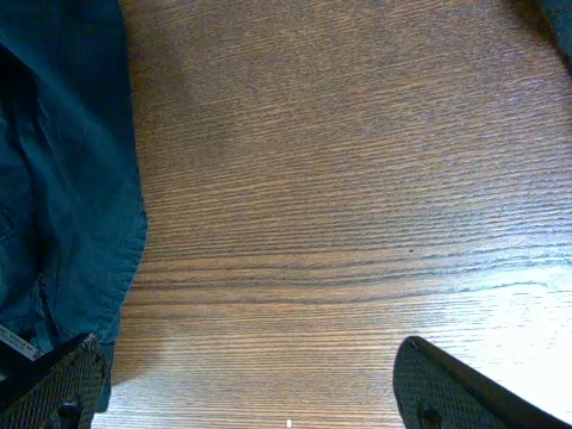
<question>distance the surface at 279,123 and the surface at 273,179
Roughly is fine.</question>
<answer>Looks like 1in.</answer>
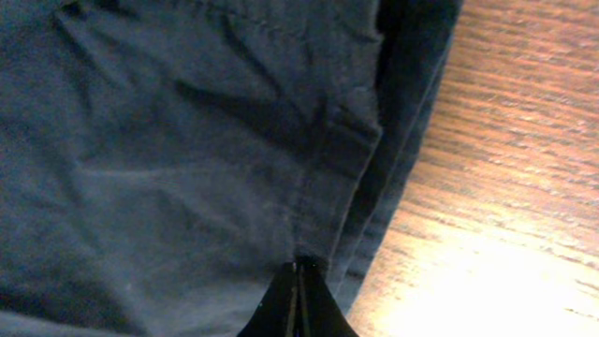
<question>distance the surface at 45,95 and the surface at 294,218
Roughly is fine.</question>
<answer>Looks like 4in.</answer>
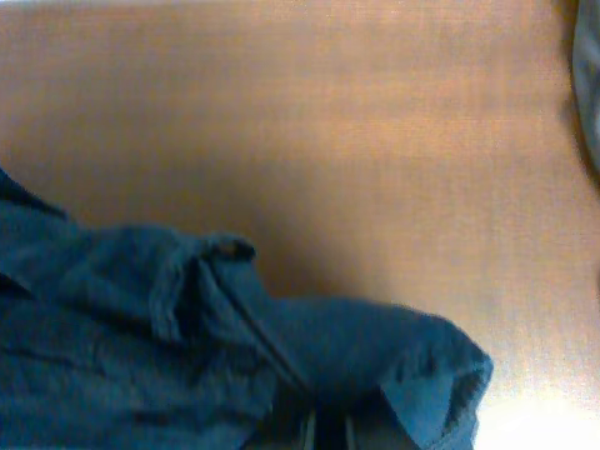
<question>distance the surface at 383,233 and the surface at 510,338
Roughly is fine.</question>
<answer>Looks like 5in.</answer>
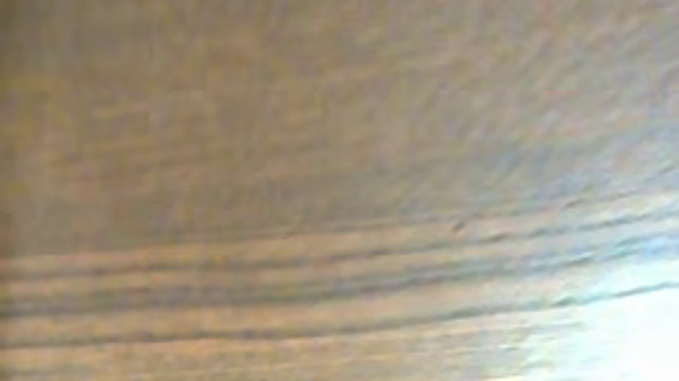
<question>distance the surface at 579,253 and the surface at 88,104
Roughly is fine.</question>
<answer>Looks like 5in.</answer>
